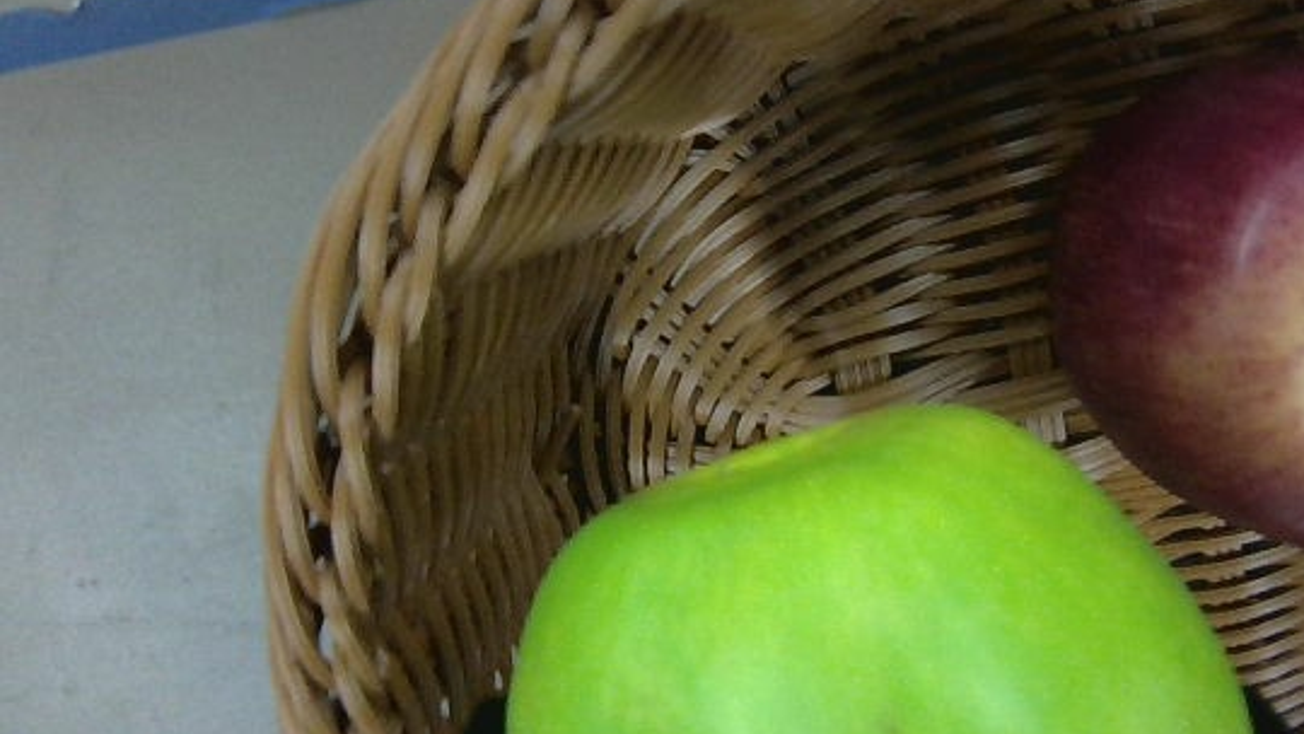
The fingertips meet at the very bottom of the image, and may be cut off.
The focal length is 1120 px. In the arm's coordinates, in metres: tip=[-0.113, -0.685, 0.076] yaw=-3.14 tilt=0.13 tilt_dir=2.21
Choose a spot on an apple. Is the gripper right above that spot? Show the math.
Apple: pixel (872, 655)
Going straight down, the gripper lands at: (814, 550)
Gap right in the picture ≈ -0.004 m
Gap up in the picture ≈ 0.027 m, ignoring height (the point only appears below the landing spot because of the viewpoint)
Picture right, in the arm's axes = (cos(yaw), sin(yaw)) = (cos(-3.14), sin(-3.14)) = (-1.000, -0.002)
Picture up, in the arm's axes = (-sin(yaw), cos(yaw)) = (0.002, -1.000)
Move = gap right × picture right + gap up × picture up = -0.004 × (-1.000, -0.002) + 0.027 × (0.002, -1.000) = (0.004, -0.027) m
Goal = tip + move = (-0.113, -0.685) + (0.004, -0.027) = (-0.109, -0.712) m
Length of the move = √(0.004² + (-0.027)²) = 0.027 m
Lined up (within 0.02 m)? 0.027 ≥ 0.02, so no
